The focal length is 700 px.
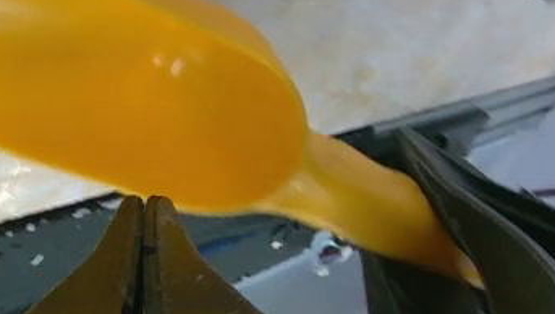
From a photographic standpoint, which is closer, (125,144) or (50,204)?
(125,144)

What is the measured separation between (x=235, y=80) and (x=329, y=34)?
139 mm

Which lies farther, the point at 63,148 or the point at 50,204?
the point at 50,204

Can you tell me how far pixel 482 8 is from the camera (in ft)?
1.42

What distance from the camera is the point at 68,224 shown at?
0.27 m

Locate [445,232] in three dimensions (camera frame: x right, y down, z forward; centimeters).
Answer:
(5.2, 2.4, 24.0)

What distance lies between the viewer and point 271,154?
198 mm

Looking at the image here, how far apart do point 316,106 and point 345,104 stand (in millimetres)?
33

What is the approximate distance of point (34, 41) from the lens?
16.9cm

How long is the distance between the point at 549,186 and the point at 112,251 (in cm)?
75.3

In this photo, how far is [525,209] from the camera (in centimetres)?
25.4

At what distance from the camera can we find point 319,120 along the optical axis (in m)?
0.38

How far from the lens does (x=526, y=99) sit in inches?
26.83

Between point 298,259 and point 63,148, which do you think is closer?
point 63,148

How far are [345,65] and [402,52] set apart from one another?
54mm

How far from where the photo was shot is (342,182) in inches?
8.51

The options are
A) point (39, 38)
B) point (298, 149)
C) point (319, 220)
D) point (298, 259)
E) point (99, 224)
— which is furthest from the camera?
point (298, 259)

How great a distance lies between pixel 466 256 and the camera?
222mm

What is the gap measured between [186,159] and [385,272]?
0.08 meters

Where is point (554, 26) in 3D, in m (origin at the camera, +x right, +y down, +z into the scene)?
(0.207, -0.101, 0.576)

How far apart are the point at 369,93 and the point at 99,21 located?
250mm

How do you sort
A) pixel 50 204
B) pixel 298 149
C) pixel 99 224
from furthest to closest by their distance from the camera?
pixel 99 224 > pixel 50 204 > pixel 298 149

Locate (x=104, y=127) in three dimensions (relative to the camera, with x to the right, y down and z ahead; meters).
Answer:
(-0.047, -0.008, 0.185)
